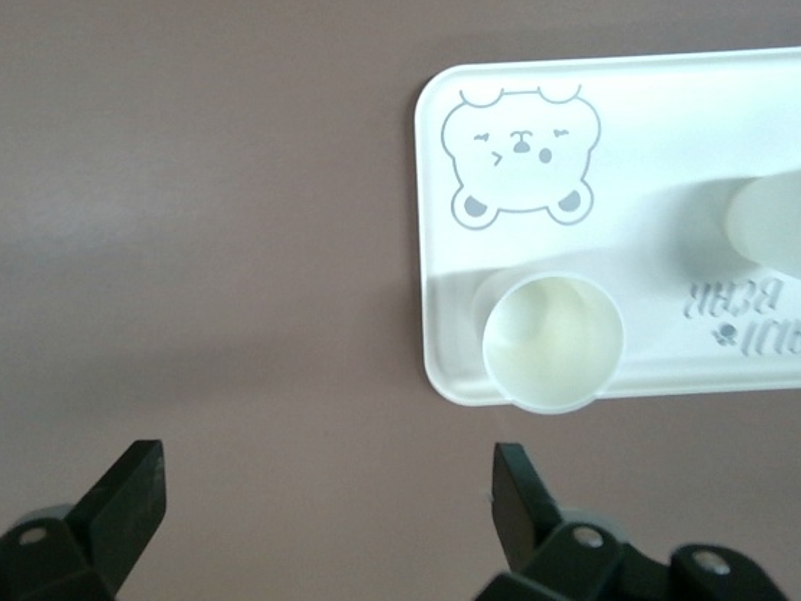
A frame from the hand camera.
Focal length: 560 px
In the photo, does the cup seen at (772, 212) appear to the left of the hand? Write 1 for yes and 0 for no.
0

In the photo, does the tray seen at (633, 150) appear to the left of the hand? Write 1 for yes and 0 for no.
0

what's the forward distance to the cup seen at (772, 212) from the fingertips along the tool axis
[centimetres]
~16.5 cm

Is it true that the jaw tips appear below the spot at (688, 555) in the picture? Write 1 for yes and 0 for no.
0

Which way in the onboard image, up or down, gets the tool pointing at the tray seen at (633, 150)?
Up

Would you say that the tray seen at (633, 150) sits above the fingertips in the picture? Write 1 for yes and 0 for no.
1

